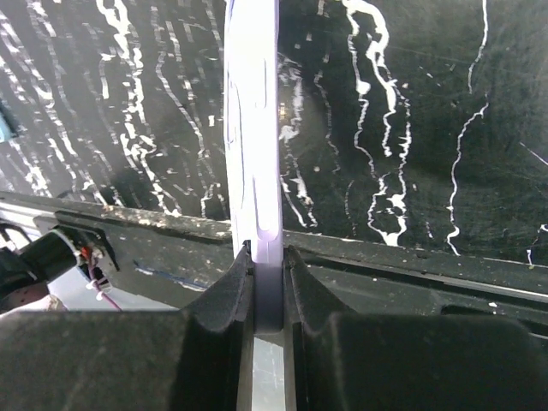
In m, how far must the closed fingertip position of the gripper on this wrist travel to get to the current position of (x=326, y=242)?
0.11

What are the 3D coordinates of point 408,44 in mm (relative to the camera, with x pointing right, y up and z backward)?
(63, 78, -157)

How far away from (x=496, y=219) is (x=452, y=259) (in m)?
0.04

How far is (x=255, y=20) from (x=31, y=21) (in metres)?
0.29

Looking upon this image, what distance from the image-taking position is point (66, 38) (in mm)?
281

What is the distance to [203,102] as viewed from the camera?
0.24 metres

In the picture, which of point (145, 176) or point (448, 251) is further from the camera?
point (145, 176)

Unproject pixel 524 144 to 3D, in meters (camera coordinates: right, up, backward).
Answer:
(0.115, 0.030, -0.153)

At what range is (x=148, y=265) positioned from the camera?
42.7 centimetres

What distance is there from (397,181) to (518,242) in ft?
0.23

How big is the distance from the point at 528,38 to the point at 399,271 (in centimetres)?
14.8

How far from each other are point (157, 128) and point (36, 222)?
0.41 metres

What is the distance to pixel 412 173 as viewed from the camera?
18.8 centimetres

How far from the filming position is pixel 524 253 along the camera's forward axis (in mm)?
178

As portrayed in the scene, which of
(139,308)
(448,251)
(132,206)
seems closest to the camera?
(448,251)

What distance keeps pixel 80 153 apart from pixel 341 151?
11.91 inches

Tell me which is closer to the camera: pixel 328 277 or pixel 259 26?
pixel 259 26

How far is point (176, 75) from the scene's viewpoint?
0.786 feet

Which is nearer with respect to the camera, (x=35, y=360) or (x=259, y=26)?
(x=35, y=360)

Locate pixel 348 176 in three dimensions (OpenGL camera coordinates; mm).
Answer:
(46, 20, -209)

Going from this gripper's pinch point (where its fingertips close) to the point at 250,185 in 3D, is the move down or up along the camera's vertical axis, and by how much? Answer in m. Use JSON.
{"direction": "up", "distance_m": 0.028}

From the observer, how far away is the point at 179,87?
0.802ft

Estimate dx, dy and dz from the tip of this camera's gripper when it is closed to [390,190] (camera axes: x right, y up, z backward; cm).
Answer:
(7.1, 3.1, -5.1)

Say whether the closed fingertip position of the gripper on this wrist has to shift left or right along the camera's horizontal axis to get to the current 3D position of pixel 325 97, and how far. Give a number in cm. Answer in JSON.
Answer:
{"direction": "right", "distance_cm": 3.1}

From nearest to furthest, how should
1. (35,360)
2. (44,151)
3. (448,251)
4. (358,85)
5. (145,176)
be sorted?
(35,360)
(358,85)
(448,251)
(145,176)
(44,151)

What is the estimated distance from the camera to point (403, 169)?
18.9cm

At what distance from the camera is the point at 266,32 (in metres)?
0.11
